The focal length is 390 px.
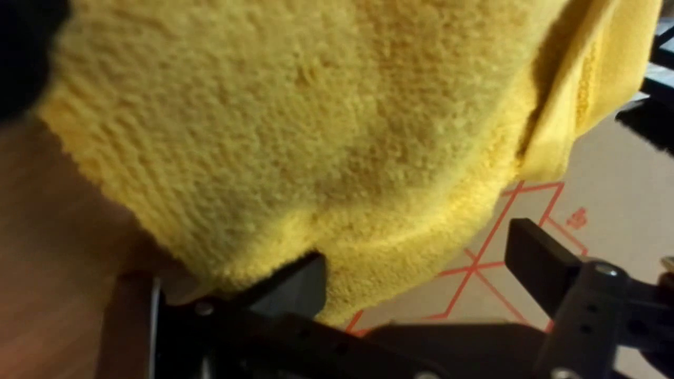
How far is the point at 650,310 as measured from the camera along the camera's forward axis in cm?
10.7

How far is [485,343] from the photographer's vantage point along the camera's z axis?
0.09 m

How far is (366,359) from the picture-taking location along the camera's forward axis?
7.6cm

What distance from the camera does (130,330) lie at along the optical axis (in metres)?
0.09

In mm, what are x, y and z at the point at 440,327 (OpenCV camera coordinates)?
(24, 32, 91)

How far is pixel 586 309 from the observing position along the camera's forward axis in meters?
0.09

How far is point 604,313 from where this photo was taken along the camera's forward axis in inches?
3.48

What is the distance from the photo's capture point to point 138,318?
0.303 feet

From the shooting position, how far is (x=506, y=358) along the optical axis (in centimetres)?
8.1

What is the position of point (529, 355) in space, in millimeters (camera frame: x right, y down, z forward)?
(41, 35, 82)

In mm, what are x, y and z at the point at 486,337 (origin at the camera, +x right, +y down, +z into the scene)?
(33, 33, 87)

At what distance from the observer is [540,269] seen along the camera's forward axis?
0.447ft
